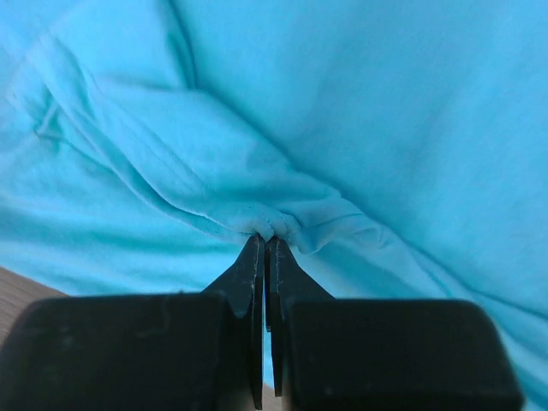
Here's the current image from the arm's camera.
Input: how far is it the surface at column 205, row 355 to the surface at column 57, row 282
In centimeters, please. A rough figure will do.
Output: Around 22 cm.
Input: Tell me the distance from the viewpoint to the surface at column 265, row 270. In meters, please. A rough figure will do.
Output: Around 0.11 m.
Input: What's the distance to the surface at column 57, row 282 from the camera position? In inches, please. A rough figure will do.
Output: 8 in or so.
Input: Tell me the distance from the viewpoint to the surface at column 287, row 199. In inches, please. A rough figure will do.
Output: It's roughly 6 in from the lens.
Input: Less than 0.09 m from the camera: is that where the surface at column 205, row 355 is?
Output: yes
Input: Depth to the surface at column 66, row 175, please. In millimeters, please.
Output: Estimated at 181 mm.
